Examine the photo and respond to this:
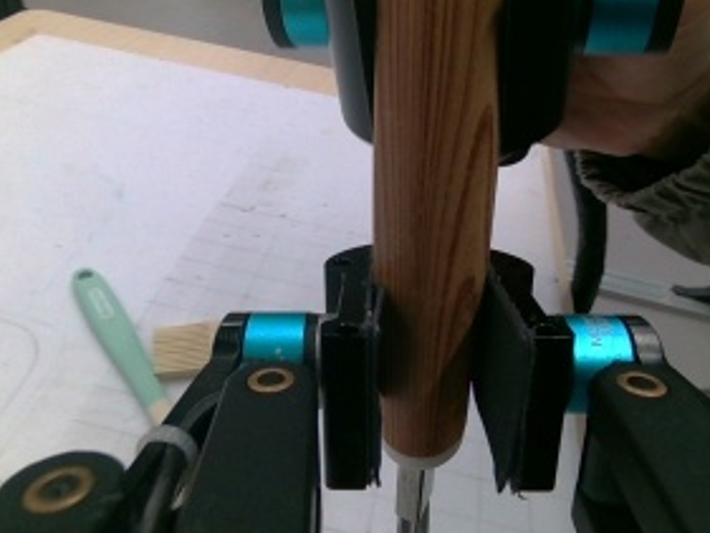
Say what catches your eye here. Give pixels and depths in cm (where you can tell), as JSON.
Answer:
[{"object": "brush", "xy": [120, 337], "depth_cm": 28.4}, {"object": "metal collar", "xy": [413, 486]}]

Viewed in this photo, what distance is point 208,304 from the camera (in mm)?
316

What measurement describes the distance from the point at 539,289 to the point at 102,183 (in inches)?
12.10

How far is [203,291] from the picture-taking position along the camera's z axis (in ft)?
1.06

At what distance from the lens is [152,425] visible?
0.26 metres

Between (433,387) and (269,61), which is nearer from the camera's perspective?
(433,387)

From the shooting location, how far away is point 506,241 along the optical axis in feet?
1.29

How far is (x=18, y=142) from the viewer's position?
16.07 inches

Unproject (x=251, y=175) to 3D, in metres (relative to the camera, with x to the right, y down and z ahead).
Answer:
(-0.077, -0.068, 0.414)

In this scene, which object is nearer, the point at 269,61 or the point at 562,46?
the point at 562,46

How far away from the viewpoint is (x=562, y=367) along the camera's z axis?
2.79 inches

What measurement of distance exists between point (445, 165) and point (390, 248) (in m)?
0.01

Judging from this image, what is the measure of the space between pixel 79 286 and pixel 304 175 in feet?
0.60

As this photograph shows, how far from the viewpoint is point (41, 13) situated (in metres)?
0.61

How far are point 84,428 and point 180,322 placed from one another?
0.07 metres

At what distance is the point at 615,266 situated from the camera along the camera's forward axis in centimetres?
143.1

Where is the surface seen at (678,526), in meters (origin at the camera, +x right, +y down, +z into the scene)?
(0.029, 0.024, 0.049)

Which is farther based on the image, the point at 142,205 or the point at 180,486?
the point at 142,205
